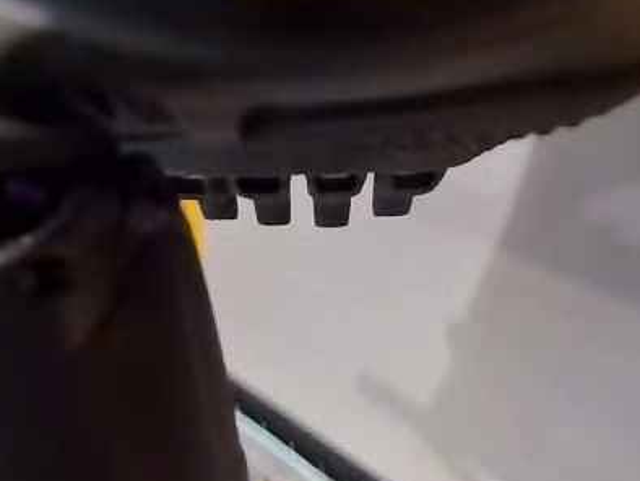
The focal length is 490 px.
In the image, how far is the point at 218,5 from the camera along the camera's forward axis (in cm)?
4.8

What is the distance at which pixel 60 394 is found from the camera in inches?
1.72

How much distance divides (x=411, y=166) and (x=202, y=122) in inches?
1.43

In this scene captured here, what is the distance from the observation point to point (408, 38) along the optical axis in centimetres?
5.3

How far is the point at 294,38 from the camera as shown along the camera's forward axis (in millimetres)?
51

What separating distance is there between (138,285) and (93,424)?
0.048ft

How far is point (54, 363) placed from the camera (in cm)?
4.3

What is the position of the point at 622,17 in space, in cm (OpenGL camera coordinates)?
(3.2, 2.4, -5.8)

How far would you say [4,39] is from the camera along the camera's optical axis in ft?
0.156

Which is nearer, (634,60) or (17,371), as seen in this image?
(17,371)

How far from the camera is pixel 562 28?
0.056 metres

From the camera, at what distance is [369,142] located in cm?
7.0

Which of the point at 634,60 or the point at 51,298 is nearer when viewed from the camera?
the point at 51,298

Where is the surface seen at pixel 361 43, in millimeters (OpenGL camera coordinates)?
(4, 21, -53)

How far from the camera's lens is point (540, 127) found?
74mm

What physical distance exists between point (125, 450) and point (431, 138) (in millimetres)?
56

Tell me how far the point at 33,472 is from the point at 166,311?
2.0 centimetres

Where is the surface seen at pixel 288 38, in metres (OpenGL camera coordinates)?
(-0.003, 0.021, -0.051)
